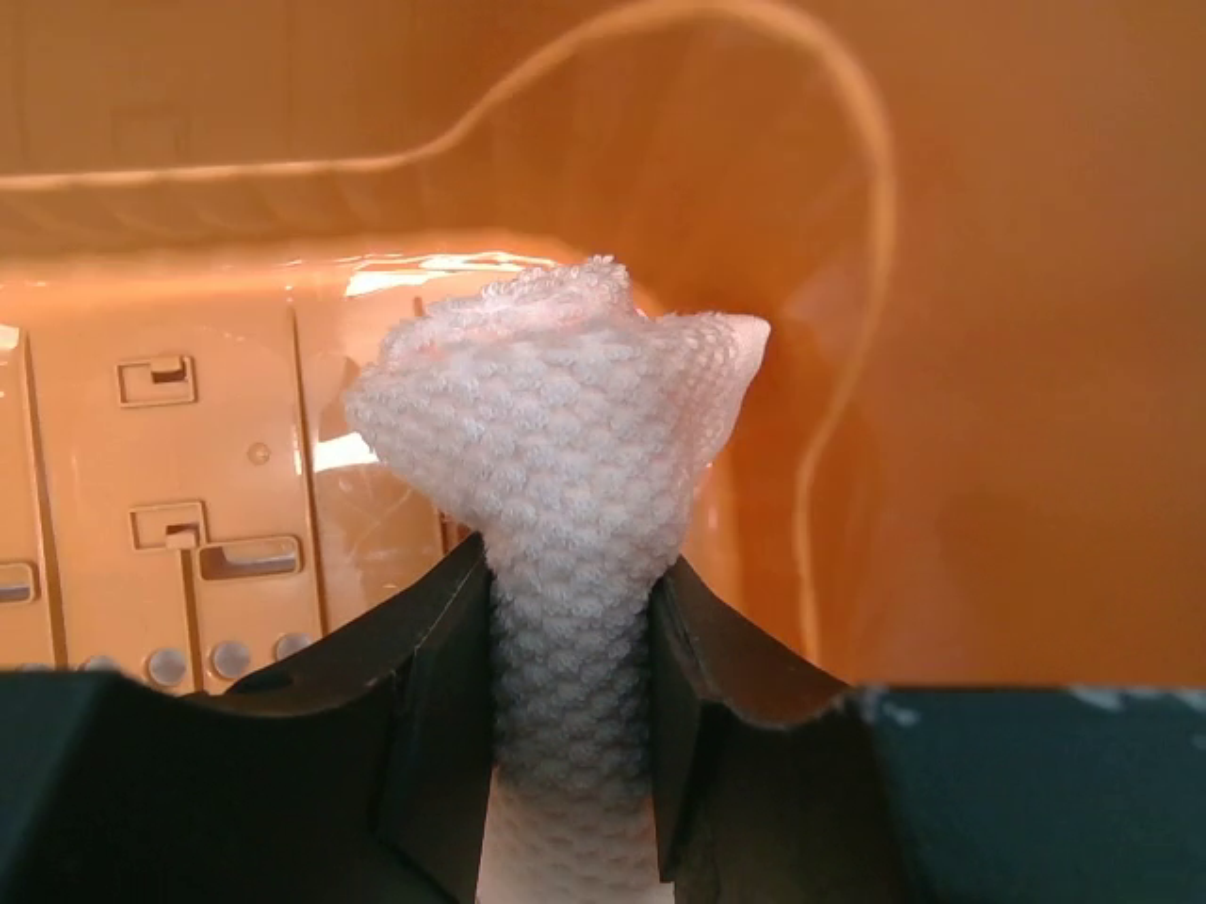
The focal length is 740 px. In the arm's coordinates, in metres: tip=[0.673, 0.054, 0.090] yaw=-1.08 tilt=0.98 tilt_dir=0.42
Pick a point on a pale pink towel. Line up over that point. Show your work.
Pale pink towel: pixel (566, 417)
Going straight down, the gripper lands at: (574, 545)
Error right in the picture ≈ -0.004 m
Error up in the picture ≈ 0.020 m
Picture right, in the arm's axes = (cos(yaw), sin(yaw)) = (cos(-1.08), sin(-1.08)) = (0.471, -0.882)
Picture up, in the arm's axes = (-sin(yaw), cos(yaw)) = (0.882, 0.471)
Move = error right × picture right + error up × picture up = -0.004 × (0.471, -0.882) + 0.020 × (0.882, 0.471) = (0.016, 0.013) m
Target = tip + move = (0.673, 0.054) + (0.016, 0.013) = (0.689, 0.067) m
Distance to move = √(0.016² + 0.013²) = 0.021 m
Lined up before the move (within 0.02 m)? 0.021 ≥ 0.02, so no
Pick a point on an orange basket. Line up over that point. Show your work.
Orange basket: pixel (941, 377)
Going straight down, the gripper lands at: (574, 545)
Error right in the picture ≈ 0.049 m
Error up in the picture ≈ 0.025 m
Picture right, in the arm's axes = (cos(yaw), sin(yaw)) = (cos(-1.08), sin(-1.08)) = (0.471, -0.882)
Picture up, in the arm's axes = (-sin(yaw), cos(yaw)) = (0.882, 0.471)
Move = error right × picture right + error up × picture up = 0.049 × (0.471, -0.882) + 0.025 × (0.882, 0.471) = (0.045, -0.031) m
Target = tip + move = (0.673, 0.054) + (0.045, -0.031) = (0.718, 0.023) m
Distance to move = √(0.045² + (-0.031)²) = 0.055 m
Lined up before the move (within 0.02 m)? 0.055 ≥ 0.02, so no
